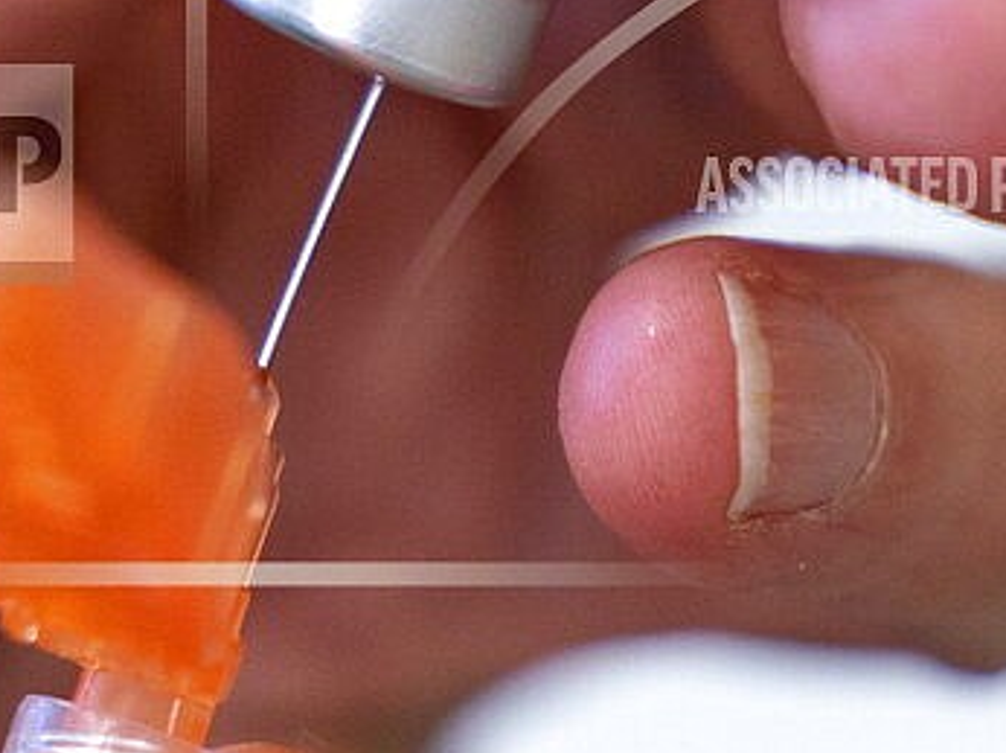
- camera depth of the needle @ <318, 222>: 19.9 cm
